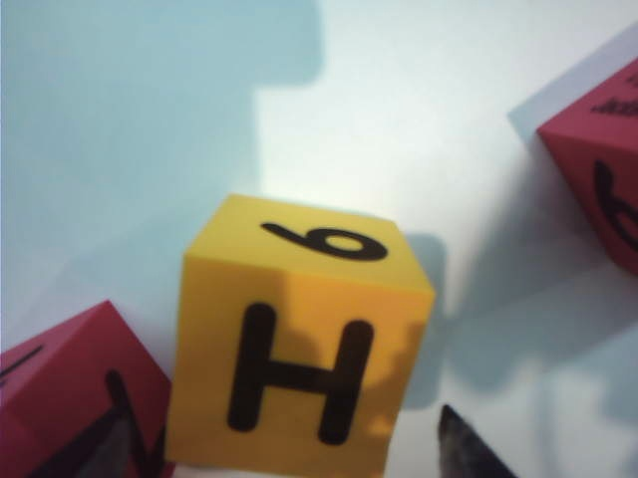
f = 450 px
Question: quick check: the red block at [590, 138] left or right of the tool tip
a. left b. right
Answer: b

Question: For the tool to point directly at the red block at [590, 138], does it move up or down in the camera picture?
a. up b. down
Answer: a

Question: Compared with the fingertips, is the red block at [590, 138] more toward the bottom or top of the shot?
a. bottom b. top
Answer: b

